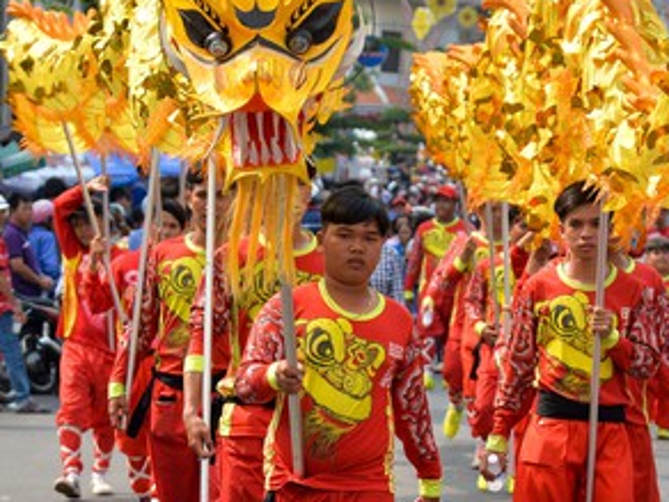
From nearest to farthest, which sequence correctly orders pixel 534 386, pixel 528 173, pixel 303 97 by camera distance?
pixel 303 97 < pixel 534 386 < pixel 528 173

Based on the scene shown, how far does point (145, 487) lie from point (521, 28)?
3.33 meters

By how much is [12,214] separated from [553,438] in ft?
42.8

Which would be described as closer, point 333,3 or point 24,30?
point 333,3

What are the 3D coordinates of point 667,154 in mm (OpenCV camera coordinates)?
(1235, -358, 8685)

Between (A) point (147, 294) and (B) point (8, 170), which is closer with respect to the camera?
(A) point (147, 294)

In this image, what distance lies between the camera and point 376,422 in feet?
24.9

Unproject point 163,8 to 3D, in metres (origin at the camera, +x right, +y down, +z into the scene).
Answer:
(-0.57, -0.81, 7.94)

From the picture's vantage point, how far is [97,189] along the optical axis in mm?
12816

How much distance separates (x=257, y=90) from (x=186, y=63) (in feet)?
1.05

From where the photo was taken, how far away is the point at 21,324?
20520mm

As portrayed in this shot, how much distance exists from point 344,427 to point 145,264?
9.66ft

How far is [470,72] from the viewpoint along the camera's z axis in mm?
13883

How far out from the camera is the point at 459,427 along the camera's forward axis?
58.4 ft

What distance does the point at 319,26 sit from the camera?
7784 mm

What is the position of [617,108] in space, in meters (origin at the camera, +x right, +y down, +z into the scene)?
(1.16, -0.58, 9.59)

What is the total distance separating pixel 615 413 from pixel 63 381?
5933 mm

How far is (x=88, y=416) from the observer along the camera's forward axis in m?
14.1

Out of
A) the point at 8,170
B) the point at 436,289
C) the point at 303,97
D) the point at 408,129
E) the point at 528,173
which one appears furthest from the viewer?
the point at 408,129

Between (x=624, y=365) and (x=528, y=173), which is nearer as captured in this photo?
(x=624, y=365)

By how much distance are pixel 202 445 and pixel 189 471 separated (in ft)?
4.42

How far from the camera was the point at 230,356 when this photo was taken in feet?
31.3

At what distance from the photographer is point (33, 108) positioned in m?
12.7
